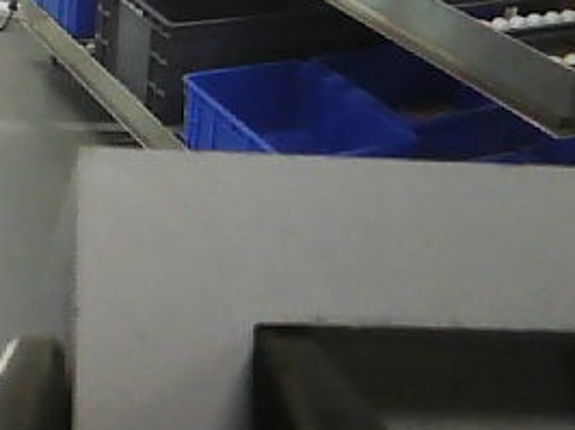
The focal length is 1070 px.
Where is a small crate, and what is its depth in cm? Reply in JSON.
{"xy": [282, 106], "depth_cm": 235.7}
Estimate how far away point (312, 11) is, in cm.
238.7
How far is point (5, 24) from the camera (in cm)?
338.2
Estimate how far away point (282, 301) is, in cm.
11.1
